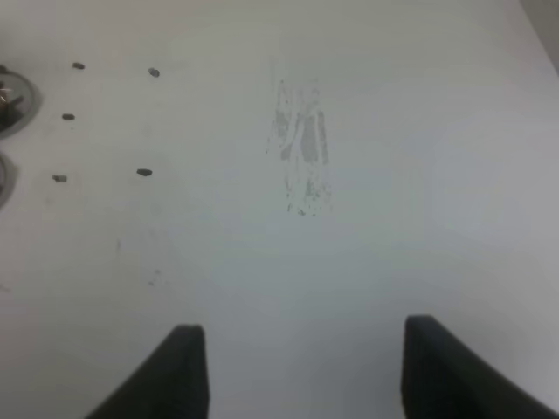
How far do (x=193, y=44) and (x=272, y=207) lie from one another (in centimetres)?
23.1

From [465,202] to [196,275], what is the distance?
23.2cm

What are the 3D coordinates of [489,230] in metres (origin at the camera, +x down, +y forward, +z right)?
(0.014, 0.431, 0.172)

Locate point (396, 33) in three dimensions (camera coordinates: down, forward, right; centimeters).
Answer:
(-19.7, 58.1, 13.0)

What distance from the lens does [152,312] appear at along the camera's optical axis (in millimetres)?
384

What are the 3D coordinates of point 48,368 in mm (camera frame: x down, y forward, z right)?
(105, 359, -155)

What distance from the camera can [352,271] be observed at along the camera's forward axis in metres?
0.406

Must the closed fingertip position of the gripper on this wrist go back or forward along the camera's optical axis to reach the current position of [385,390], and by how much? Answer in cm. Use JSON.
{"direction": "forward", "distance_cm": 23.5}

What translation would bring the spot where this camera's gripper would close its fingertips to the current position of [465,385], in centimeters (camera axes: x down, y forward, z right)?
(-0.3, -3.3, 2.6)

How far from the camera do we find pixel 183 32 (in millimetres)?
576

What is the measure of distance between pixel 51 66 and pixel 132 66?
0.081m

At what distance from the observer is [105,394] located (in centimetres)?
35.0

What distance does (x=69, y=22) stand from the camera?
0.582 m

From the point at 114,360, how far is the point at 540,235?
1.115 feet

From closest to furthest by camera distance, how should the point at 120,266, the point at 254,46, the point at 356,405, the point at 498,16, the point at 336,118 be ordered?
the point at 356,405
the point at 120,266
the point at 336,118
the point at 254,46
the point at 498,16

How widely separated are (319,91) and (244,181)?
0.135 m

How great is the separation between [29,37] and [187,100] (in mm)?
199

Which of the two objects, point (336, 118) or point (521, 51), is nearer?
point (336, 118)

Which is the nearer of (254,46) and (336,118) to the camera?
(336,118)

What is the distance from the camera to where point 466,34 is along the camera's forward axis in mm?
582

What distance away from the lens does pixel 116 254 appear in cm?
41.2

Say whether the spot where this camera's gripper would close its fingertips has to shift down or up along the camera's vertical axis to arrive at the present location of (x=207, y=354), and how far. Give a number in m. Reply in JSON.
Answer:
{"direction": "down", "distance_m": 0.068}

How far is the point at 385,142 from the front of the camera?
1.593 feet

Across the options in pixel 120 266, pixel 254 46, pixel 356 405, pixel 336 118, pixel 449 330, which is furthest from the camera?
pixel 254 46

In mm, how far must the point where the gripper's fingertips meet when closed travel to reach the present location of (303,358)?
256

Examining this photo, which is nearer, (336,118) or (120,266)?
(120,266)

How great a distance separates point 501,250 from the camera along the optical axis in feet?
1.379
